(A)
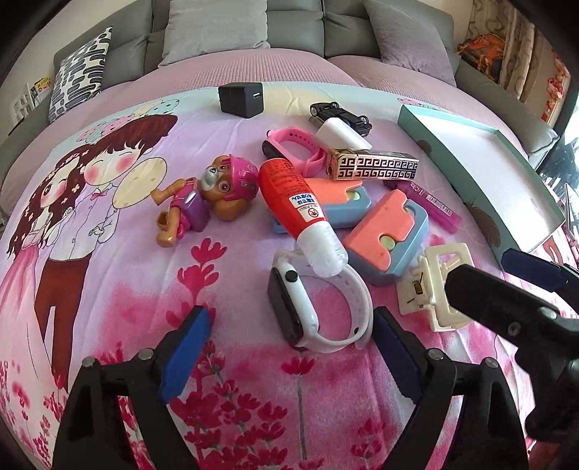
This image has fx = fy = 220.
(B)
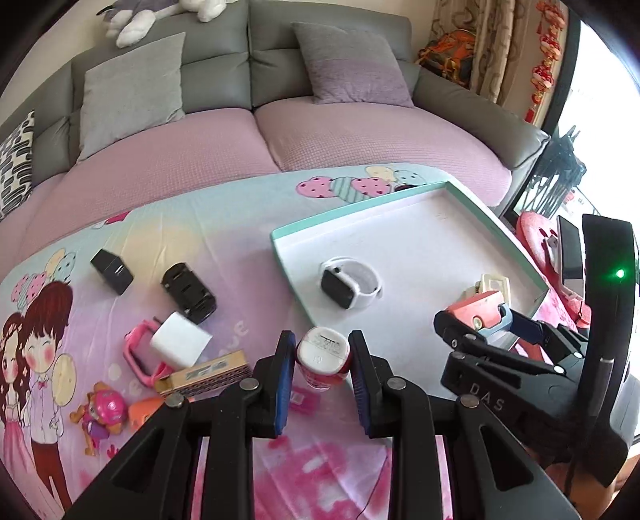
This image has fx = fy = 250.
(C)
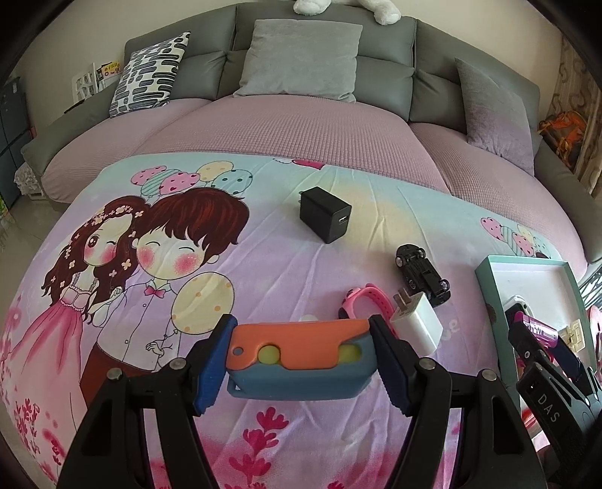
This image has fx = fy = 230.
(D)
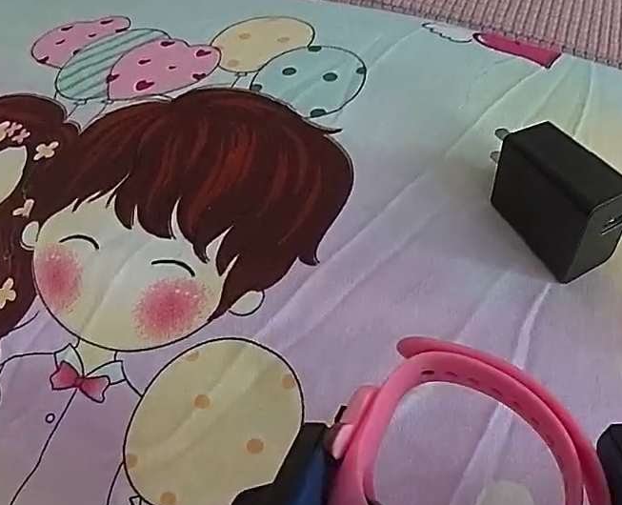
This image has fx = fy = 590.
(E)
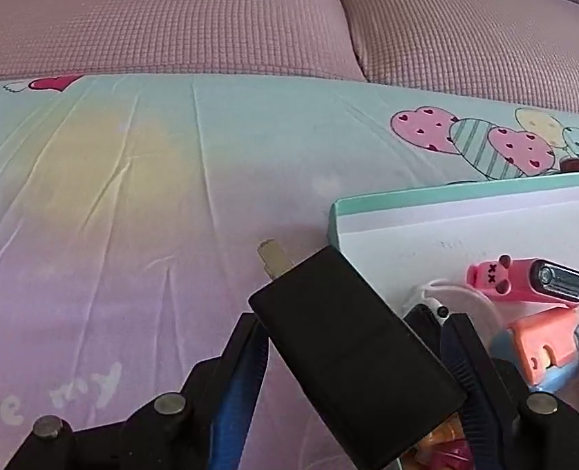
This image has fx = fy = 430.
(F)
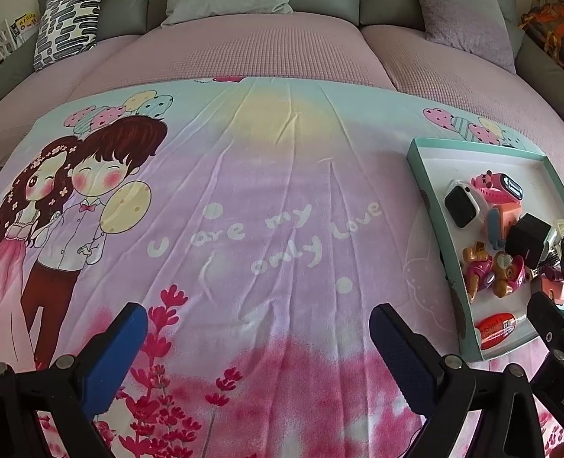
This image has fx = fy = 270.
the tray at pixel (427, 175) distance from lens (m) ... 0.230
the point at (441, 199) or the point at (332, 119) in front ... point at (441, 199)
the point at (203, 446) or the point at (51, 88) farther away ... point at (51, 88)
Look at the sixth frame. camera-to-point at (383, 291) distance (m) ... 0.203
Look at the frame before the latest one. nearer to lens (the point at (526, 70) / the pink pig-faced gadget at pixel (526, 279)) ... pink pig-faced gadget at pixel (526, 279)
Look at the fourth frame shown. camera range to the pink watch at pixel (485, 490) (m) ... 0.169
